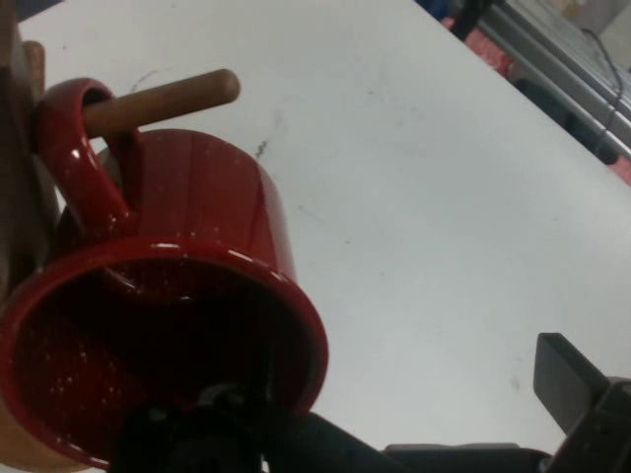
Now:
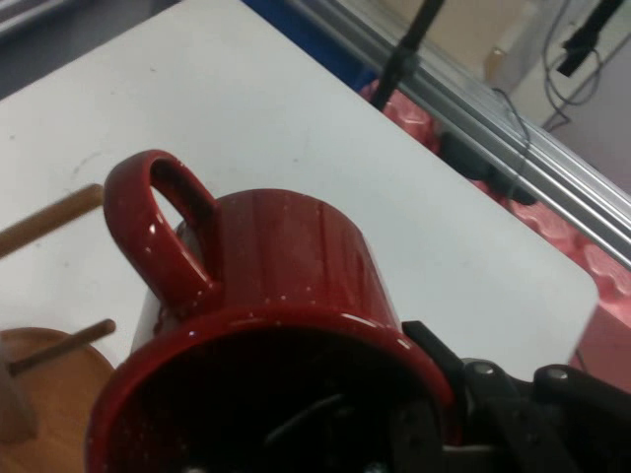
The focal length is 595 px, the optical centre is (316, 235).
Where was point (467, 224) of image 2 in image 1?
[558, 174]
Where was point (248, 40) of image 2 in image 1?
out of view
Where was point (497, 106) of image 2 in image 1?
[586, 49]
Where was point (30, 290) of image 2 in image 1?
hidden
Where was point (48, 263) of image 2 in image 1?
hidden
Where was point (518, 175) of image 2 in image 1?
[605, 130]
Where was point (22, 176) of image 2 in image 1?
hidden
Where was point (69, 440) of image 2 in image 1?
hidden
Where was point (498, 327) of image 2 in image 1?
[590, 290]
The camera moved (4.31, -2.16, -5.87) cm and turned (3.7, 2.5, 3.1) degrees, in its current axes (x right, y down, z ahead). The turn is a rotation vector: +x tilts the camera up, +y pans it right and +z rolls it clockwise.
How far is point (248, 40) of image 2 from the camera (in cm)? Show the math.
Same point in image 1: out of view, so can't triangulate
Depth by eye: about 72.2 cm
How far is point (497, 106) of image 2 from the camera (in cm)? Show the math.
Same point in image 1: (586, 49)
Lens distortion: small
Without the rotation = (586, 49) rotated by (-3.7, -2.5, -3.1) degrees = (542, 80)
Shift in x = 542 - 497 = 45 px
Pixels from centre = 542 - 316 = 226 px
Depth = (focal length * move right - pixels from centre * move ahead) / shift = (595 * 4.31 - 226 * (-5.87)) / 45 = (2564.45 - (-1326.62)) / 45 = 3891.07 / 45 = 86.5 cm
